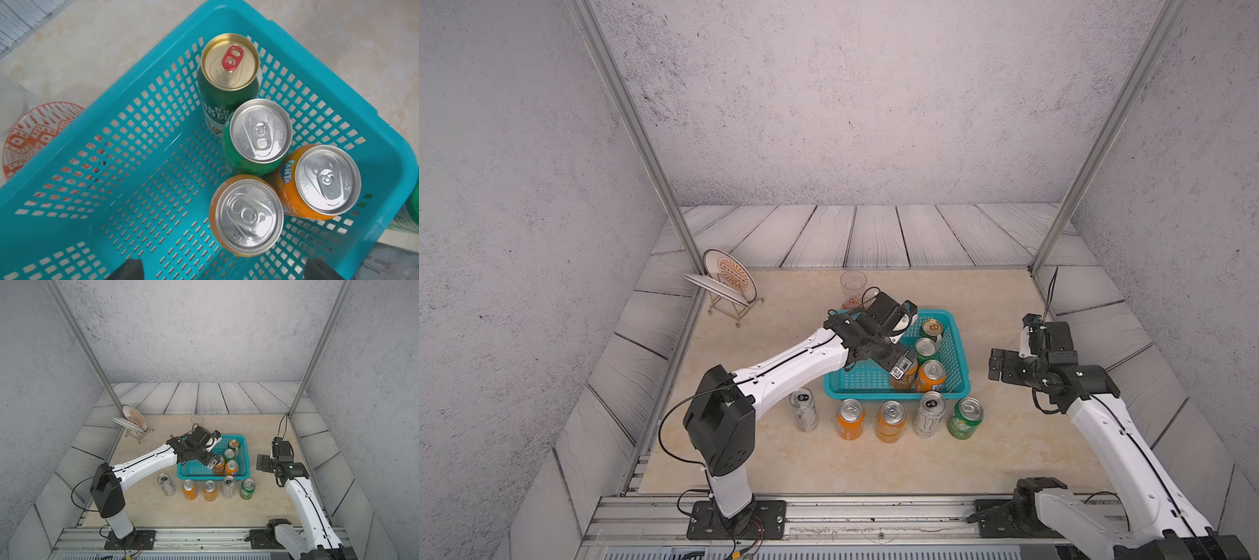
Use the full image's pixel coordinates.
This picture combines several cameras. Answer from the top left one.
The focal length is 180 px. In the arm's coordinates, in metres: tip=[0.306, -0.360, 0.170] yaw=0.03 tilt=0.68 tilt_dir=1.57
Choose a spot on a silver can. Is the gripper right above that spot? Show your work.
Silver can: at (394, 278)
Where the gripper would land: (216, 245)
Offset right in the image ≈ 0.122 m
Offset up in the image ≈ -0.020 m
Image right, in the arm's axes = (cos(yaw), sin(yaw)) = (cos(0.03), sin(0.03)) = (1.000, 0.030)
Image up, in the arm's axes = (-sin(yaw), cos(yaw)) = (-0.030, 1.000)
Move = offset right × image right + offset up × image up = 0.122 × (1.000, 0.030) + (-0.020) × (-0.030, 1.000) = (0.123, -0.016) m
Target = tip + move = (0.306, -0.360) + (0.123, -0.016) = (0.429, -0.376) m
Length of the move = √(0.123² + (-0.016)²) = 0.124 m
Lined up (within 0.02 m)? 0.124 ≥ 0.02, so no
